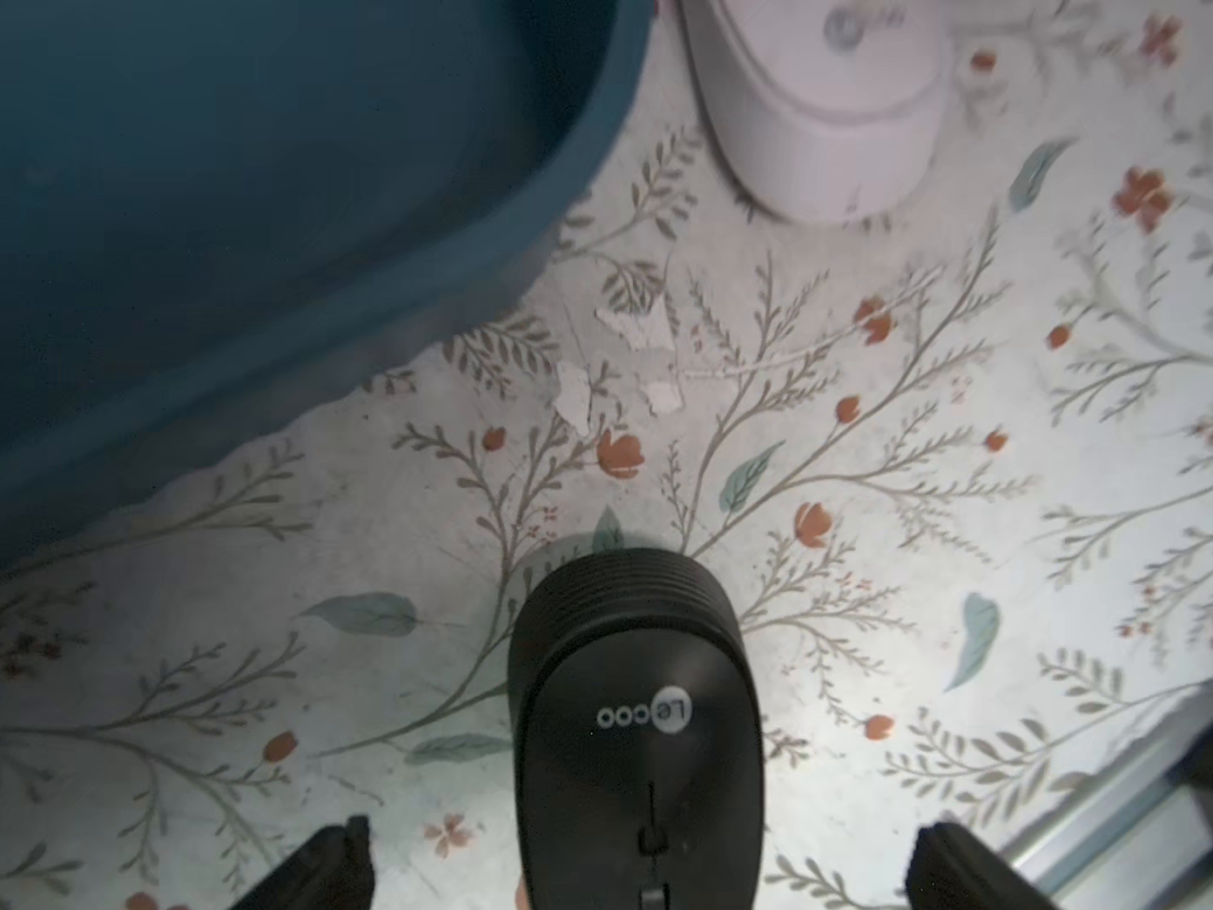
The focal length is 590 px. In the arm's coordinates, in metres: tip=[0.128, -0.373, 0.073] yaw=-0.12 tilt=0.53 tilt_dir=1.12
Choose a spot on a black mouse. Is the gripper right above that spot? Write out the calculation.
Black mouse: at (638, 768)
Where the gripper would land: (607, 781)
Error right in the image ≈ 0.007 m
Error up in the image ≈ 0.002 m
Image right, in the arm's axes = (cos(yaw), sin(yaw)) = (cos(-0.12), sin(-0.12)) = (0.993, -0.120)
Image up, in the arm's axes = (-sin(yaw), cos(yaw)) = (0.120, 0.993)
Move = error right * image right + error up * image up = 0.007 * (0.993, -0.120) + 0.002 * (0.120, 0.993) = (0.007, 0.001) m
New position = tip + move = (0.128, -0.373) + (0.007, 0.001) = (0.135, -0.372) m
Length of the move = sqrt(0.007^2 + 0.001^2) = 0.007 m
Lined up (within 0.02 m)? 0.007 < 0.02, so yes
